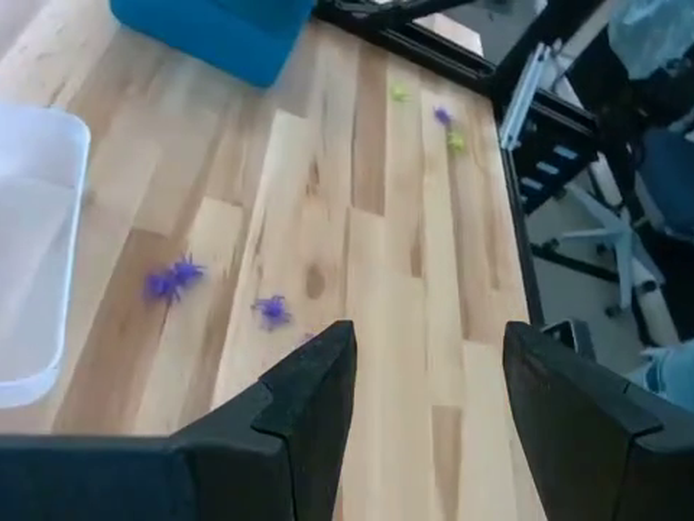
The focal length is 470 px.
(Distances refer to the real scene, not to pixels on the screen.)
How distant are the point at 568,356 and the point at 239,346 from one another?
1.029 feet

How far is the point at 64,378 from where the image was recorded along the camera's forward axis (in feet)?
1.023

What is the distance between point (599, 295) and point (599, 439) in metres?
2.148

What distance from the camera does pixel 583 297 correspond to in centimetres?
188.2

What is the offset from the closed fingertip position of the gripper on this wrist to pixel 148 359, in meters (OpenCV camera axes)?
(-0.157, 0.049, 0.229)

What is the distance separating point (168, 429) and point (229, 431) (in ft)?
0.958

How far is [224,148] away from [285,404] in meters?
0.426

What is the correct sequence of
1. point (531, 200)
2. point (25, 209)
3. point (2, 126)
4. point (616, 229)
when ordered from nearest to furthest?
point (2, 126) → point (25, 209) → point (531, 200) → point (616, 229)

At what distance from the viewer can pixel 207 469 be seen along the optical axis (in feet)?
0.126

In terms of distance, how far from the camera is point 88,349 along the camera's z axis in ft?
1.067

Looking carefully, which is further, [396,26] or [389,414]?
[396,26]

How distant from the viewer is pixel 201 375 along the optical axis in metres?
0.344

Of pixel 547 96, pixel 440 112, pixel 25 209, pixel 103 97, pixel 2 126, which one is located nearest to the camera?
pixel 2 126

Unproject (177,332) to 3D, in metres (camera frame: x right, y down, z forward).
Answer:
(-0.122, 0.052, 0.353)

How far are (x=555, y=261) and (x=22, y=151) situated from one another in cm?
193.0

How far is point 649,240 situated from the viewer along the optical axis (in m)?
1.928

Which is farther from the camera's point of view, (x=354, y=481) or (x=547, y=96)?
(x=547, y=96)

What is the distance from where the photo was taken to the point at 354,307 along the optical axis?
16.74 inches

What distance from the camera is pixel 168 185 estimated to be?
41.3cm

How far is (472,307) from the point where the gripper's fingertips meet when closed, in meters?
0.391

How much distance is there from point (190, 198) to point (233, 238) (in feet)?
0.165

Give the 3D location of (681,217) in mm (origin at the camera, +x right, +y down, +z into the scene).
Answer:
(1208, -155, 1574)

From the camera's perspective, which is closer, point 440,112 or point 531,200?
point 440,112

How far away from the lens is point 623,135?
0.748 meters

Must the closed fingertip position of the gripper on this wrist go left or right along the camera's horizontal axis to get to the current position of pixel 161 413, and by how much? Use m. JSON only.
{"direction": "left", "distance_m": 0.143}

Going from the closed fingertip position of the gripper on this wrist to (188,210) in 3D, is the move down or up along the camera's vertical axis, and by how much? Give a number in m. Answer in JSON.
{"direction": "up", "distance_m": 0.062}

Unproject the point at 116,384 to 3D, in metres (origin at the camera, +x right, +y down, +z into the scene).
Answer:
(-0.150, 0.081, 0.321)
